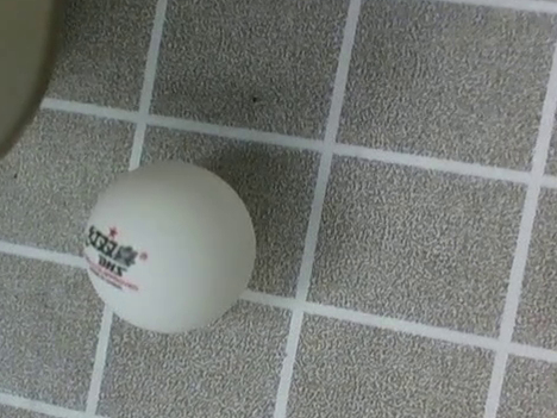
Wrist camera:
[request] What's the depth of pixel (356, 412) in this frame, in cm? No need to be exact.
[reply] 27
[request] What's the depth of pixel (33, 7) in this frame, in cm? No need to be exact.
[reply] 19
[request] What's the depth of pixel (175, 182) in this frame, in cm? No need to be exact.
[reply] 24
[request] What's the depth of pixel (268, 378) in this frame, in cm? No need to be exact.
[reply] 27
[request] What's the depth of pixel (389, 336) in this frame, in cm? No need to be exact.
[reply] 27
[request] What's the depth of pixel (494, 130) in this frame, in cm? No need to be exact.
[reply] 27
